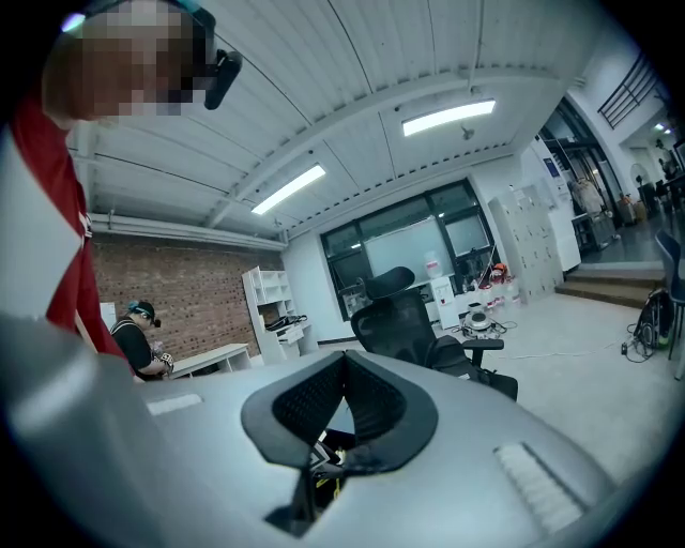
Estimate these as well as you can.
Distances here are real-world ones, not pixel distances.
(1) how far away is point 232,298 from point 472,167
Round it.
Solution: Straight line: 199 in.
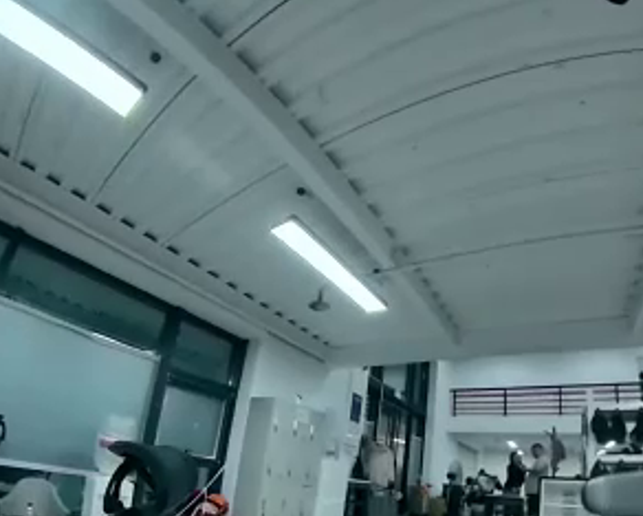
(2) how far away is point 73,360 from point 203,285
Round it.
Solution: Straight line: 54 in.
